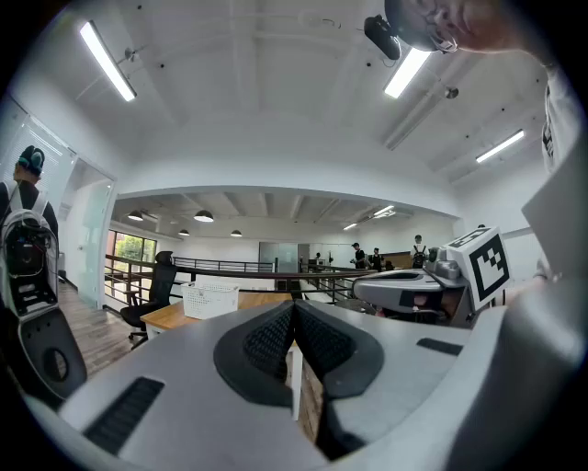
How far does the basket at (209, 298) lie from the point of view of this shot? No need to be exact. approx. 0.7 meters
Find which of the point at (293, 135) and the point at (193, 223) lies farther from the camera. the point at (193, 223)
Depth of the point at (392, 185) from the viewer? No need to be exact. approx. 2.1 meters
